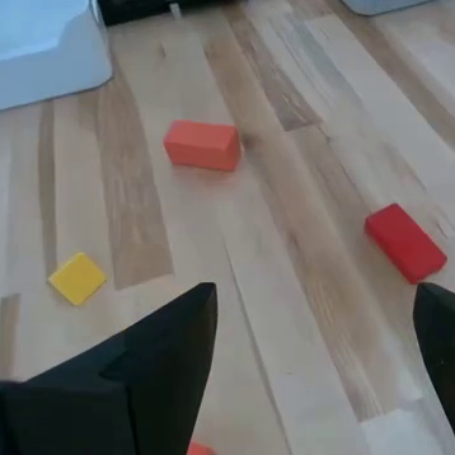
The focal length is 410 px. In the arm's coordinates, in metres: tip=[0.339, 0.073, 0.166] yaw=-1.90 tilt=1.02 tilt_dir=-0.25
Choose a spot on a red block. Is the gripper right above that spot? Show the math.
Red block: pixel (411, 249)
Going straight down, the gripper lands at: (334, 440)
Offset right in the image ≈ 0.065 m
Offset up in the image ≈ 0.123 m
Image right, in the arm's axes = (cos(yaw), sin(yaw)) = (cos(-1.90), sin(-1.90)) = (-0.323, -0.946)
Image up, in the arm's axes = (-sin(yaw), cos(yaw)) = (0.946, -0.323)
Move = offset right · image right + offset up · image up = 0.065 · (-0.323, -0.946) + 0.123 · (0.946, -0.323) = (0.095, -0.101) m
Target = tip + move = (0.339, 0.073) + (0.095, -0.101) = (0.434, -0.028) m
Length of the move = √(0.095² + (-0.101)²) = 0.139 m
Lined up (within 0.02 m)? 0.139 ≥ 0.02, so no
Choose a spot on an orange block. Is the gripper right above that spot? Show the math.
Orange block: pixel (202, 145)
Going straight down, the gripper lands at: (334, 440)
Offset right in the image ≈ -0.097 m
Offset up in the image ≈ 0.227 m
Image right, in the arm's axes = (cos(yaw), sin(yaw)) = (cos(-1.90), sin(-1.90)) = (-0.323, -0.946)
Image up, in the arm's axes = (-sin(yaw), cos(yaw)) = (0.946, -0.323)
Move = offset right · image right + offset up · image up = -0.097 · (-0.323, -0.946) + 0.227 · (0.946, -0.323) = (0.246, 0.018) m
Target = tip + move = (0.339, 0.073) + (0.246, 0.018) = (0.585, 0.091) m
Length of the move = √(0.246² + 0.018²) = 0.247 m
Lined up (within 0.02 m)? 0.247 ≥ 0.02, so no
